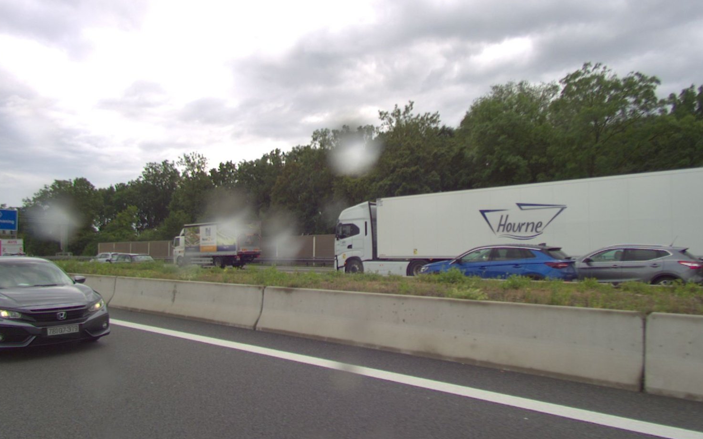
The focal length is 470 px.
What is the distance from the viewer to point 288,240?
152 ft

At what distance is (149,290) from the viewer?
11.3 metres

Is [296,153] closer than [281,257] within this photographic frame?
No

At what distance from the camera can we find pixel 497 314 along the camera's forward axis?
613 centimetres

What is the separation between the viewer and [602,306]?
6082mm

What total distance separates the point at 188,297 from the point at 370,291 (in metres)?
4.28

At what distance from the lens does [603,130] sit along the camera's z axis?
33.7m

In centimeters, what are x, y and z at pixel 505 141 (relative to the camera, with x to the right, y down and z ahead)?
(1135, -561, 3669)

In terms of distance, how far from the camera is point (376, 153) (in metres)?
52.9

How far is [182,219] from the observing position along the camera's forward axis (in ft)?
239

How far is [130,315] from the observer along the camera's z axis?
10.9 meters

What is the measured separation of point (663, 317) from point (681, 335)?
0.23 metres

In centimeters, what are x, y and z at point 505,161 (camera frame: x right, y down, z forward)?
(1127, -412, 3632)

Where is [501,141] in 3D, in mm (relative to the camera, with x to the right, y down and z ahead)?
(11122, -5600, 36746)

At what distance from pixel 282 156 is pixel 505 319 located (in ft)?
218

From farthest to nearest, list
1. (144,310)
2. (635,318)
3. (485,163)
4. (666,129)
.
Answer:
(485,163)
(666,129)
(144,310)
(635,318)

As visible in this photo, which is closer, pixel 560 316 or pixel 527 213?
pixel 560 316

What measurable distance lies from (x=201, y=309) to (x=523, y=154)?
35.0 meters

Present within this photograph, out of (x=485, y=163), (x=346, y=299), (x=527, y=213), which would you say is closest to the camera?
(x=346, y=299)

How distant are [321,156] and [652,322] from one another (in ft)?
134

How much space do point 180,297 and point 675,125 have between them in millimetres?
34227

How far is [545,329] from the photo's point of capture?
5.74 m

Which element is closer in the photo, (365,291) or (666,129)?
(365,291)
